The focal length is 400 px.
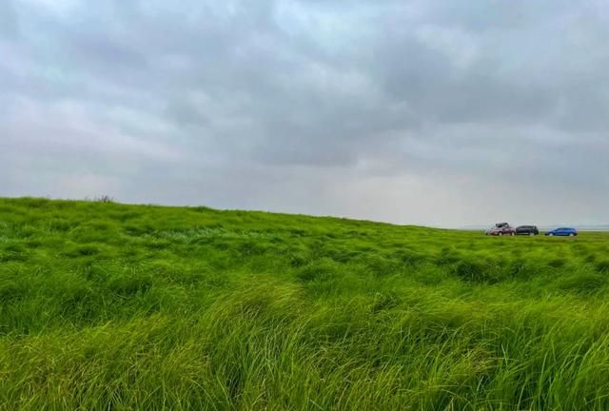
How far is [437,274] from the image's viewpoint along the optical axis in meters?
9.98

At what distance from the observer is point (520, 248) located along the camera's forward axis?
616 inches

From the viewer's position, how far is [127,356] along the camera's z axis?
138 inches

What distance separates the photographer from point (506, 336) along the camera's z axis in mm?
3992

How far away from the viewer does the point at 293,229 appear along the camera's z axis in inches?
778

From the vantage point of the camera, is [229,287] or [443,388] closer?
[443,388]

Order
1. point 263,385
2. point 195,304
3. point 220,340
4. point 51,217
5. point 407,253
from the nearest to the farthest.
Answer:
point 263,385 < point 220,340 < point 195,304 < point 407,253 < point 51,217

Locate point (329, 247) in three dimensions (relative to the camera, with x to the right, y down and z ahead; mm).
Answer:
(862, 1448, 13602)

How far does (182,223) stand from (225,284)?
35.9 feet

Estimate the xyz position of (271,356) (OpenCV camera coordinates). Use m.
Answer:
(-0.30, 1.37, 3.62)

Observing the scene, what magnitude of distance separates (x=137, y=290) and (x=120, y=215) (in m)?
12.3

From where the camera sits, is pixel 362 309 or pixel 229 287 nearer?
pixel 362 309

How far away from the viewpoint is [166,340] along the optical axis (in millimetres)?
3949

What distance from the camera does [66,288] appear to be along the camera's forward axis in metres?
6.43

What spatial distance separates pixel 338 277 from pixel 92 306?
183 inches

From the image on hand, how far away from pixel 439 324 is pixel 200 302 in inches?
133

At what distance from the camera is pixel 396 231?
1008 inches

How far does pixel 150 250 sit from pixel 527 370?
9961 mm

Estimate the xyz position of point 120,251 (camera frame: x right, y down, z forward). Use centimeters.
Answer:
(-482, 121, 1041)

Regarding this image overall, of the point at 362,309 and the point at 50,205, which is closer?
the point at 362,309

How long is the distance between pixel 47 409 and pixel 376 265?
880cm

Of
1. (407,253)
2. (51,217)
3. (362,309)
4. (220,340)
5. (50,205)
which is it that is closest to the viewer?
(220,340)

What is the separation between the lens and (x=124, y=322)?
498 cm
